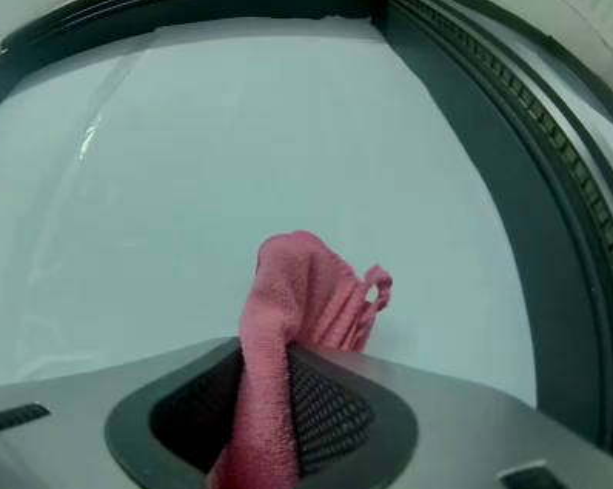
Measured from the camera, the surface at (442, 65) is 0.210 m away.
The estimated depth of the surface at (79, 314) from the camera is 0.109 m.
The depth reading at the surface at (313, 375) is 0.083 m.
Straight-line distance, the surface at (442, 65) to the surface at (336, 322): 0.296 m.
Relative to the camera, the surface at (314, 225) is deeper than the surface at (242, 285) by 0.022 m.
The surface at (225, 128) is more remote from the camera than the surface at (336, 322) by 0.066 m.
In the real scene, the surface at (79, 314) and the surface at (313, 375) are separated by 0.155 m, point to point.
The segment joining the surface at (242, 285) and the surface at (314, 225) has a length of 0.062 m.
